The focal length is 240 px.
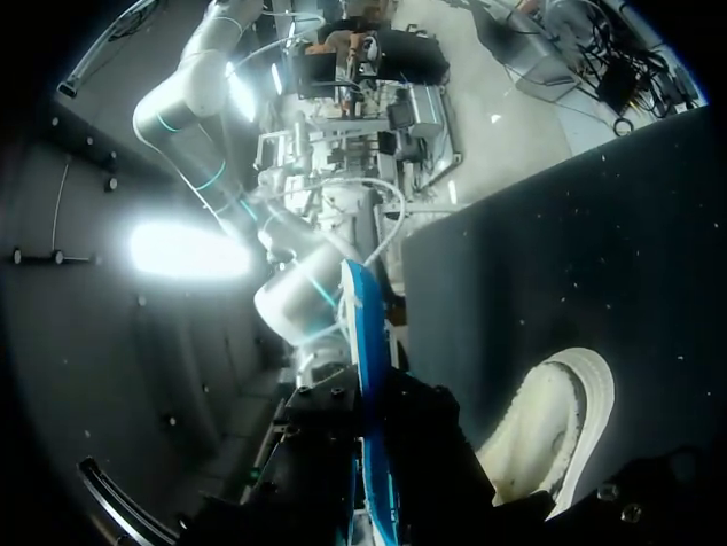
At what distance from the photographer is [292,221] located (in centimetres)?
44.4

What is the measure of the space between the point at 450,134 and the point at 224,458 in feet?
15.890

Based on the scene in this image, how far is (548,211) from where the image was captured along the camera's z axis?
6.22 inches

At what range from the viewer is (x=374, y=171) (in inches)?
128.35

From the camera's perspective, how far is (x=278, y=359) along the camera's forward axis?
562.6 cm

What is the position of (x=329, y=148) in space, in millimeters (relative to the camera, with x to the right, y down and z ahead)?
(-540, -1956, 3430)

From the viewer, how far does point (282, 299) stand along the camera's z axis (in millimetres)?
334

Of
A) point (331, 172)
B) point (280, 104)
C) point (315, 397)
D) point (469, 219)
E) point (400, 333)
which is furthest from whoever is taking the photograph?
point (280, 104)

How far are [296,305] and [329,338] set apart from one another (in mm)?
68

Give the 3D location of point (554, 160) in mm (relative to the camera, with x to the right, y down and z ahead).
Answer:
(796, -487, 699)

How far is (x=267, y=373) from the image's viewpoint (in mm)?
5073

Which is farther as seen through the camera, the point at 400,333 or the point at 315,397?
the point at 400,333

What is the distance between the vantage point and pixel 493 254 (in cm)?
25.3

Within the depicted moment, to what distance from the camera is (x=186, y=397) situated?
2.193 meters

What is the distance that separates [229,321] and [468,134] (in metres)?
4.385

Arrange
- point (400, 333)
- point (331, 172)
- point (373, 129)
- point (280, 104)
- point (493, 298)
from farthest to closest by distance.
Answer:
point (280, 104) → point (331, 172) → point (373, 129) → point (400, 333) → point (493, 298)

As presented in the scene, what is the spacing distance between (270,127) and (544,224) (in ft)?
18.641

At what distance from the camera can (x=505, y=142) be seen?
1.005 metres

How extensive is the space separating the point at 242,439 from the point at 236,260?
123.77 inches

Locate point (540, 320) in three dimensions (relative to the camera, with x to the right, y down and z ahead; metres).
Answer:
(0.164, 0.043, 0.177)

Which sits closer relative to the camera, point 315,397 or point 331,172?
point 315,397

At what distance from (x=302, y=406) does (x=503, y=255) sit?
246 mm

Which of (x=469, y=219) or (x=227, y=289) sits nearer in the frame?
(x=469, y=219)
